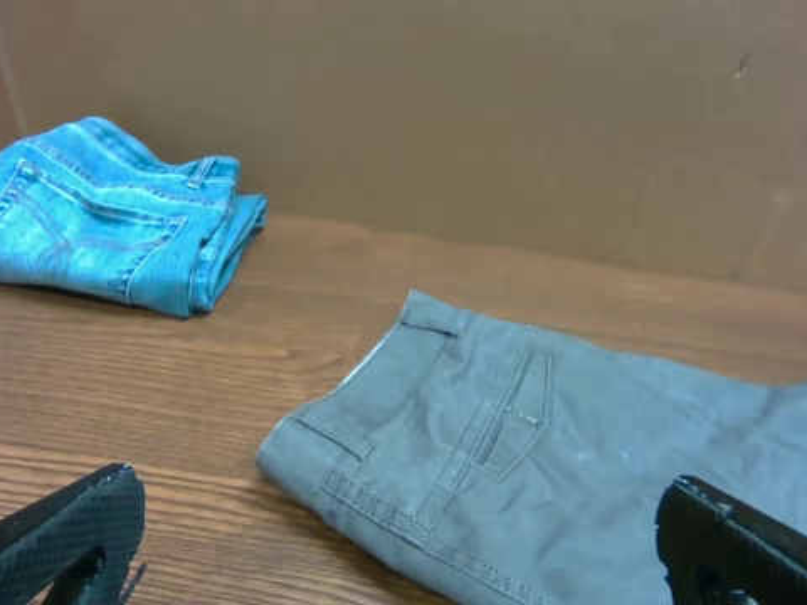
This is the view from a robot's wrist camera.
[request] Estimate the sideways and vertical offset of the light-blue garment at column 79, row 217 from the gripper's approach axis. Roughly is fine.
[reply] 27 centimeters to the left / 6 centimeters down.
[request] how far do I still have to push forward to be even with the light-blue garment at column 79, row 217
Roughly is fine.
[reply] 36 centimeters.
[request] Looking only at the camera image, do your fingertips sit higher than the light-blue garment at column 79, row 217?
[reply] No.
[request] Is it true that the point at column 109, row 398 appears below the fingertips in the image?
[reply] No.
